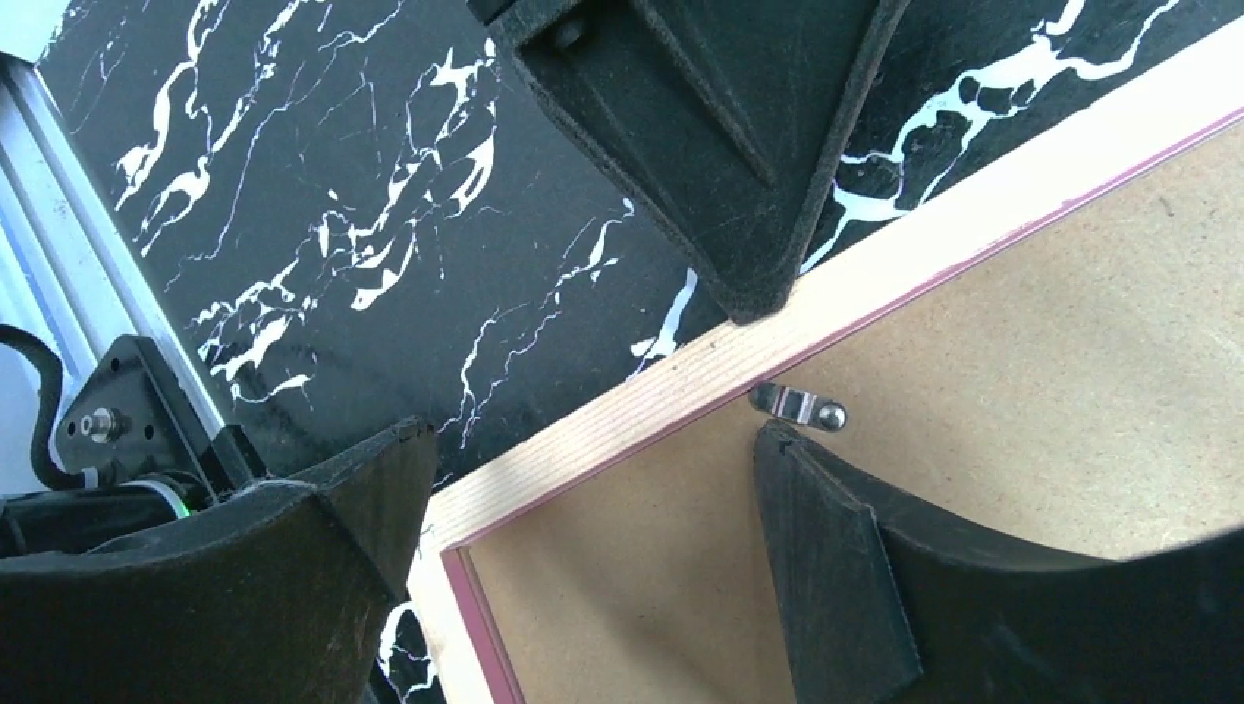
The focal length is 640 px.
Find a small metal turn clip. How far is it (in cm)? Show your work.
Position in the image: (784, 402)
Edge pixels: (751, 393), (845, 420)
Size in pixels = √((845 - 751)² + (420 - 393)²) = 98 px
Actual size ≈ 2.3 cm
Distance from the camera = focal length × actual size / size in pixels = 640 × 2.3 / 98 = 15.0 cm
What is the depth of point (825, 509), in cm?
9.9
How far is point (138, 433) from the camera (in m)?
0.261
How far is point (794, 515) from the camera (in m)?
0.116
